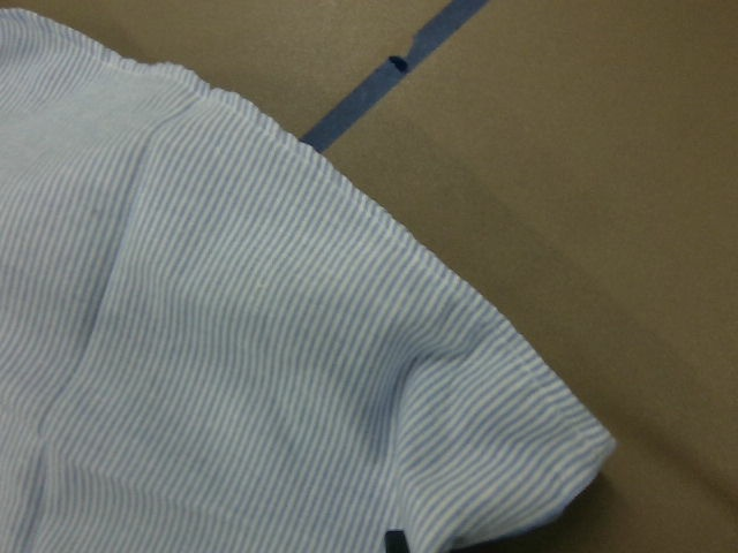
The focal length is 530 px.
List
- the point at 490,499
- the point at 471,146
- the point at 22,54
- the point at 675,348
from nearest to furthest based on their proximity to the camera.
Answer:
the point at 490,499
the point at 675,348
the point at 471,146
the point at 22,54

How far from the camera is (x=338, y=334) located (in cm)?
15.4

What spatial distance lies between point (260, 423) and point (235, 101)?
0.333ft

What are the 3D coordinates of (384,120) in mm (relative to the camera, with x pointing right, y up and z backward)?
(5, 54, -188)

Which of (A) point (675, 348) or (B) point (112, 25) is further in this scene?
(B) point (112, 25)

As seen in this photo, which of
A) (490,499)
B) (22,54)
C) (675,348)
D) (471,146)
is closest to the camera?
(490,499)

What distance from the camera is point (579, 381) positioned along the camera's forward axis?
0.163 meters

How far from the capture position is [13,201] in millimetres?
172

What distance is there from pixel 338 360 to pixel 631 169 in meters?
0.111

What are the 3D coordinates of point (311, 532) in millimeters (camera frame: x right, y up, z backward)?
(-17, -75, -155)

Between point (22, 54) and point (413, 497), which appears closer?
point (413, 497)

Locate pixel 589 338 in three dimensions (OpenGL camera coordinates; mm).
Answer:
(68, -20, -165)

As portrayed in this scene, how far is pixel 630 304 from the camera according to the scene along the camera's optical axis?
16.4 centimetres

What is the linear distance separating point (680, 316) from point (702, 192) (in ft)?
0.130

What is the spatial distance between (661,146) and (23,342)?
214 mm

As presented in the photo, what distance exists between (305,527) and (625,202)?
140 mm

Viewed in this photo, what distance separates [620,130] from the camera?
0.570 feet

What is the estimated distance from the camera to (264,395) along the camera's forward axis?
16.2cm

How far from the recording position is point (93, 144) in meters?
0.174

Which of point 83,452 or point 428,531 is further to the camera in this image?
point 83,452

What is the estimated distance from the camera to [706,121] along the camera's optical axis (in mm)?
169

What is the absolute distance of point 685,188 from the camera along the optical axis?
16.7 centimetres

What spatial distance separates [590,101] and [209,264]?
135 mm
